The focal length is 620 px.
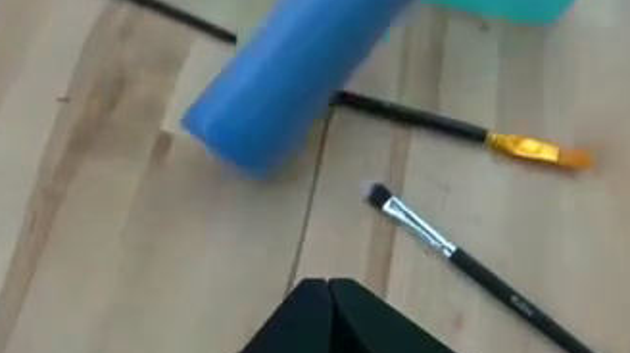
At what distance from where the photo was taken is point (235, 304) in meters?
0.285

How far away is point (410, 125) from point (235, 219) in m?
0.109

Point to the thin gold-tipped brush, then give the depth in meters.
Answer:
(423, 121), 0.341 meters

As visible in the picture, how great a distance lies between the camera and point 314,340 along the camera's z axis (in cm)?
7.9

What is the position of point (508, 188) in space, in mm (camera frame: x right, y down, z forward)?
(99, 7, 329)

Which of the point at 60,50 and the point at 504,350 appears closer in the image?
the point at 504,350

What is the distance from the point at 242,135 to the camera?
280mm

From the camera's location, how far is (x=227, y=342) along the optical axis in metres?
0.276

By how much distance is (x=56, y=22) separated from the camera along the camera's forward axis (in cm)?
35.5

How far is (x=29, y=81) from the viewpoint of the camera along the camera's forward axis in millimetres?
333

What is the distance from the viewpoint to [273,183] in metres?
0.318

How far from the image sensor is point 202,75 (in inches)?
13.62

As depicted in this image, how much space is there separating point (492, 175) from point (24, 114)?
0.250m

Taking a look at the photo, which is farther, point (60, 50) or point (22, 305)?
point (60, 50)

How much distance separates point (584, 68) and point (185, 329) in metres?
0.271

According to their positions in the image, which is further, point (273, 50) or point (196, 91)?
point (196, 91)

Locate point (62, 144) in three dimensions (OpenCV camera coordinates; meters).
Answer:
(-0.132, -0.016, 0.316)

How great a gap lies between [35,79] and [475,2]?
259 mm
